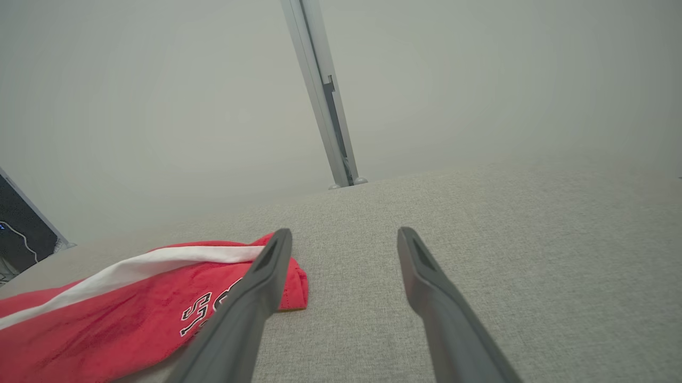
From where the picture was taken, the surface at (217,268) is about 22.0 cm away.
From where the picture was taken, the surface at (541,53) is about 53.7 cm away.
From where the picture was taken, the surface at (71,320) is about 18.2 cm away.
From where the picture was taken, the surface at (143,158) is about 71.2 cm away.
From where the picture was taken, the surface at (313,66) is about 58.6 cm away.
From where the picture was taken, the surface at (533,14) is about 50.1 cm away.
